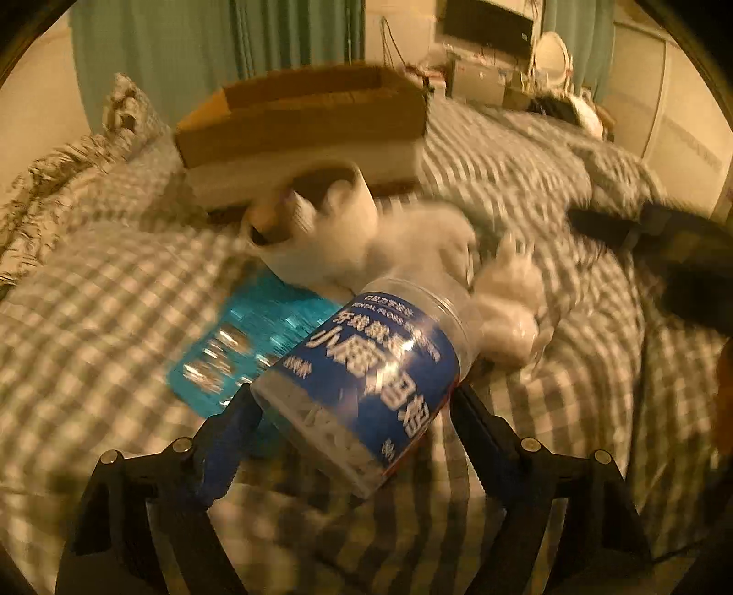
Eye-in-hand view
Before the grasp: does the blue label at x=380, y=364 fit within a 2.2 cm grip aperture?
[A] Yes
[B] No
-> B
Depth reading at the blue label at x=380, y=364?
[A] 14.9 cm
[B] 27.8 cm
[C] 8.0 cm
[D] 51.7 cm
-> C
whats closer to the camera the bed cover or the box at x=260, y=131
[A] the bed cover
[B] the box
-> A
